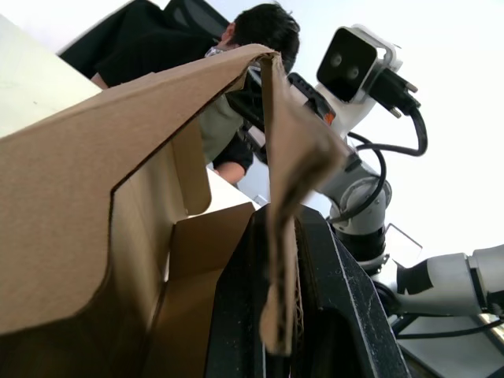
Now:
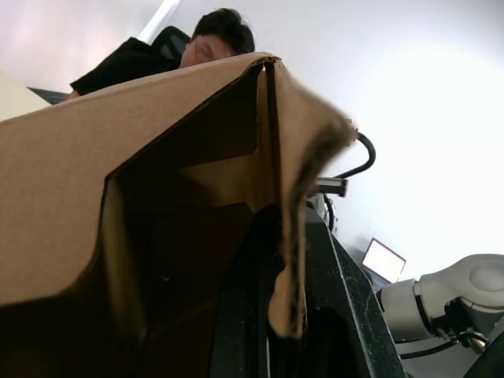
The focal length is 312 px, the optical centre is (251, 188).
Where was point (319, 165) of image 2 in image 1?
on the gripper
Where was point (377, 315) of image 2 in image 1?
on the gripper
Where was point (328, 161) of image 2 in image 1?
moved
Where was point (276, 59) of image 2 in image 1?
on the gripper
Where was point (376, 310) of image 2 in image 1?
on the gripper
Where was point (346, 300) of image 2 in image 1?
on the gripper
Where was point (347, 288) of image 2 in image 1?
on the gripper
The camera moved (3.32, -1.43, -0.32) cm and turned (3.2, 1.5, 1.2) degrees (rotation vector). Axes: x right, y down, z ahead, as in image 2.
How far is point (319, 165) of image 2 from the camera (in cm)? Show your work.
Same point in image 1: it moves with the camera, so can't triangulate
Depth ~ 6.0 cm
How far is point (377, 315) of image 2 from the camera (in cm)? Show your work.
Same point in image 1: it moves with the camera, so can't triangulate
Depth ~ 6.1 cm
